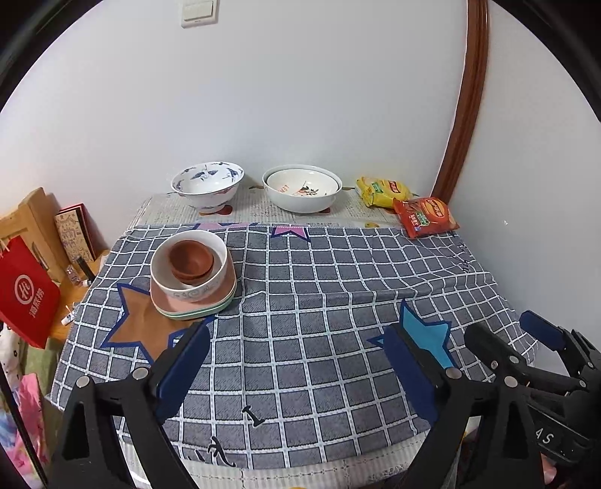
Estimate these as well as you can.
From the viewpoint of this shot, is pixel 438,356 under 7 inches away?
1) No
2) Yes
1
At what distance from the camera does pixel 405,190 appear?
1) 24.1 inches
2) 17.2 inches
1
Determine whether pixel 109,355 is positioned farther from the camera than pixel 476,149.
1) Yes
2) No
2
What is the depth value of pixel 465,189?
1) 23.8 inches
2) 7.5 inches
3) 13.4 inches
1
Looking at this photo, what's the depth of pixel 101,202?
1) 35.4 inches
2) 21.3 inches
2
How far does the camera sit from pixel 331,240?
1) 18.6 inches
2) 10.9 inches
1
